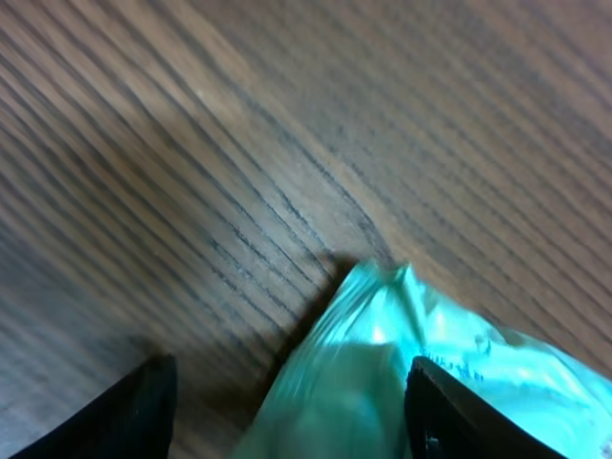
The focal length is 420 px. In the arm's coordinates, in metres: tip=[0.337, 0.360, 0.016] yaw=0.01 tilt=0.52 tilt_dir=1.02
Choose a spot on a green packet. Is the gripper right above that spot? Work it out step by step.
Green packet: at (332, 412)
Spot straight below the gripper: (267, 353)
Gap right in the picture ≈ 0.012 m
Gap up in the picture ≈ -0.009 m
Picture right, in the arm's axes = (cos(yaw), sin(yaw)) = (cos(0.01), sin(0.01)) = (1.000, 0.010)
Picture up, in the arm's axes = (-sin(yaw), cos(yaw)) = (-0.010, 1.000)
Move = gap right · picture right + gap up · picture up = 0.012 · (1.000, 0.010) + (-0.009) · (-0.010, 1.000) = (0.012, -0.009) m
Target = tip + move = (0.337, 0.360) + (0.012, -0.009) = (0.349, 0.351) m
Length of the move = √(0.012² + (-0.009)²) = 0.015 m
Lined up (within 0.02 m)? 0.015 < 0.02, so yes
